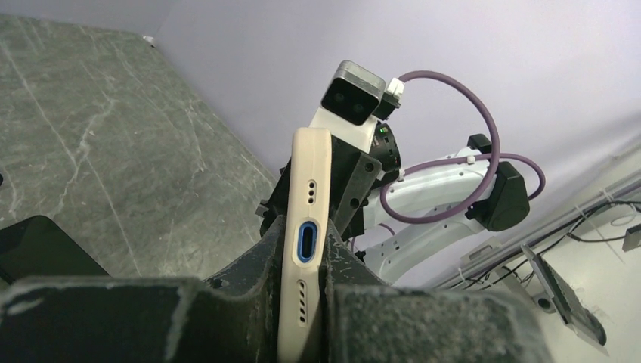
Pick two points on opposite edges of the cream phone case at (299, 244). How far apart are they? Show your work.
Real span: about 1.0 cm
Edges: (285, 244), (323, 246)
Apparent span = sqrt((323 - 285)^2 + (246 - 244)^2) = 38 px
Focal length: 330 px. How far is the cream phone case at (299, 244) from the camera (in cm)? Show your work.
Distance = focal length * real span / apparent span = 330 * 1.0 / 38 = 8.7 cm
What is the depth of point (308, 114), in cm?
82.6
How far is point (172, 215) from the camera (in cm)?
52.3
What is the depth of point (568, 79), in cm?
68.7
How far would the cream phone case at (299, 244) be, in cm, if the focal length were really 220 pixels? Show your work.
Distance = focal length * real span / apparent span = 220 * 1.0 / 38 = 5.8 cm
